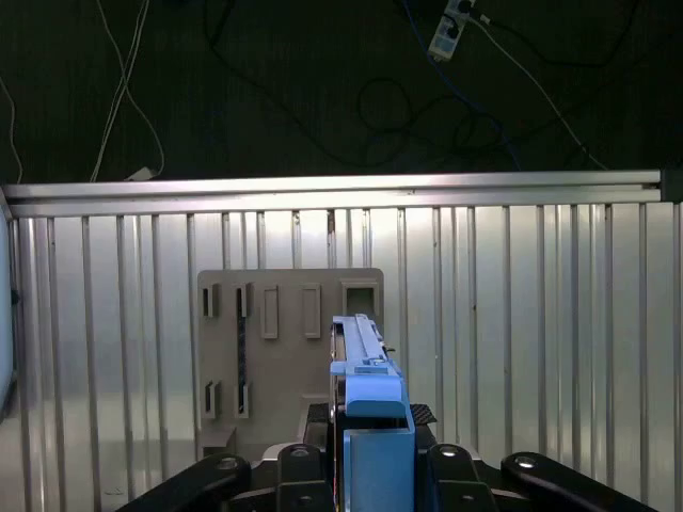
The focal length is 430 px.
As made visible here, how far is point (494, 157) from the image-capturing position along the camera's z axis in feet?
4.29

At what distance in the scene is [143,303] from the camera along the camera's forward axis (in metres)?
0.48

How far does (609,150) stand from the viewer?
4.295ft

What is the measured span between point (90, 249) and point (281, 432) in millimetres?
299

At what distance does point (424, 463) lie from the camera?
116mm

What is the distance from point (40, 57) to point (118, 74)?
0.25 meters

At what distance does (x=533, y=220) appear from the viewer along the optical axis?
18.86 inches

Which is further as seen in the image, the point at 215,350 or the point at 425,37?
the point at 425,37

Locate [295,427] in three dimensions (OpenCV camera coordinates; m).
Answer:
(-0.049, 0.187, 0.475)

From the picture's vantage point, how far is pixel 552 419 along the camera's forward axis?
1.588 ft

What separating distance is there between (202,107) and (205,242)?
974 millimetres

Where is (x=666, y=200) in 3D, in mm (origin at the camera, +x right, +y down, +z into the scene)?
(373, -69, 477)

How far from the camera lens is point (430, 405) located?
1.579ft

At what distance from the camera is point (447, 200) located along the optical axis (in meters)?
0.48

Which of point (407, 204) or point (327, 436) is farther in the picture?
point (407, 204)

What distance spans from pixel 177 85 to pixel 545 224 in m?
1.20

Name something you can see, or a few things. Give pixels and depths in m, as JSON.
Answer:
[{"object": "grey slotted holder tray", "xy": [283, 373], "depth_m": 0.473}, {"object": "disk", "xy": [368, 368], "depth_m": 0.143}]

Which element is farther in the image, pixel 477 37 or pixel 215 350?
pixel 477 37
